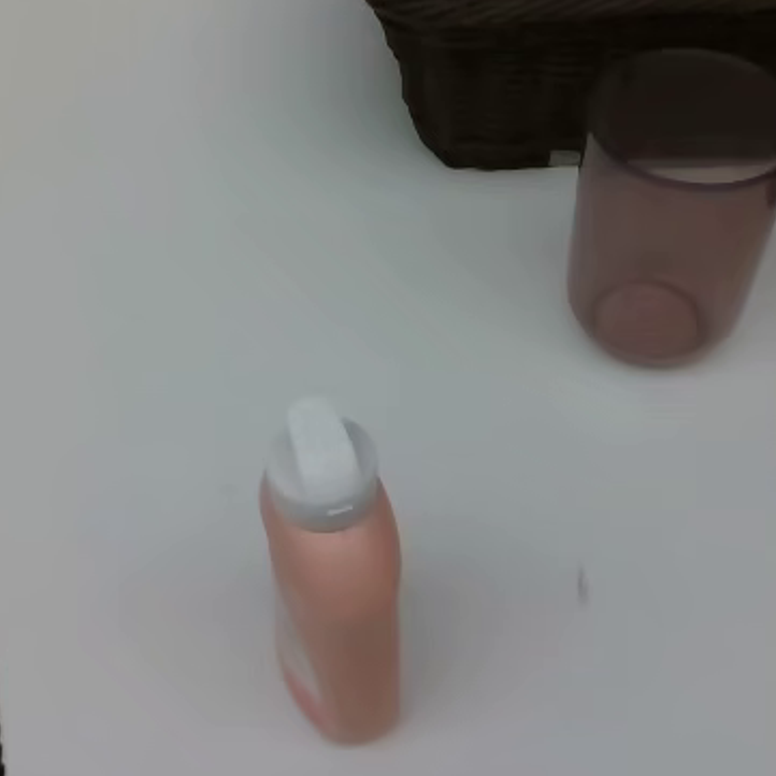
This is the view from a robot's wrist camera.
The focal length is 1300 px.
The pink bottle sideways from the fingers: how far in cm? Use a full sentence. Laterally, the pink bottle lies away from the gripper tips by 1.0 cm left.
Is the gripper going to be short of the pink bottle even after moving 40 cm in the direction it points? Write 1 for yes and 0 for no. 0
